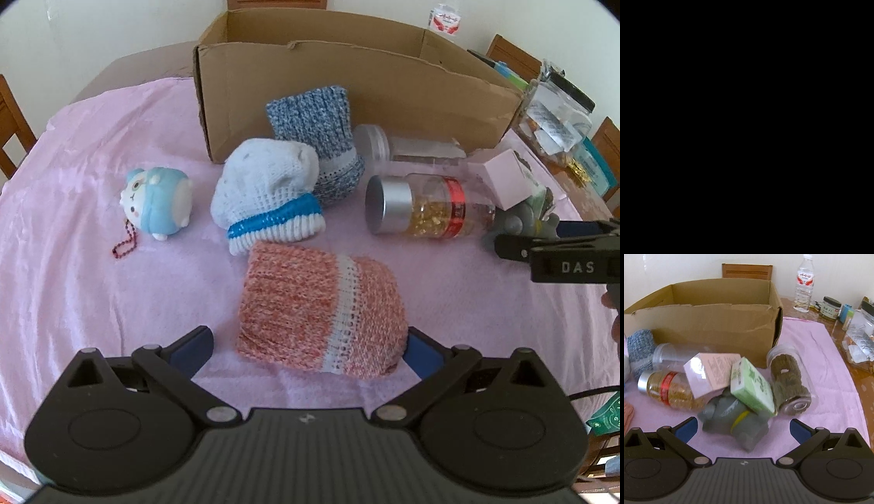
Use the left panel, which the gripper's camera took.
[request] Can you see whether the pink knitted cover seen at (322,310) or the blue plush keychain seen at (157,203) is farther from the camera?
[reply] My answer is the blue plush keychain.
[request] Hey, how wide's the pink knitted cover seen at (322,310)?
[reply] My estimate is 8.1cm.
[request] distance the pink knitted cover seen at (322,310) and the blue knitted cover seen at (316,136)
[reply] They're about 10.4cm apart.
